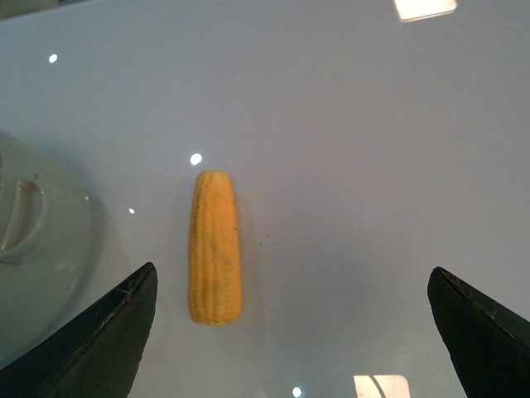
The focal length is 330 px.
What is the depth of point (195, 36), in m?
0.498
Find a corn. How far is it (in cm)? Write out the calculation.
Pixel: (215, 247)
Endpoints: (215, 171), (215, 325)
Apparent size = 325 - 171 = 154 px
Actual size ≈ 15.0 cm
Depth = focal length × actual size / apparent size = 330 × 15.0 / 154 = 32.1 cm
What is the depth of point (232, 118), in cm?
42.4
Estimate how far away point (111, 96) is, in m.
0.478
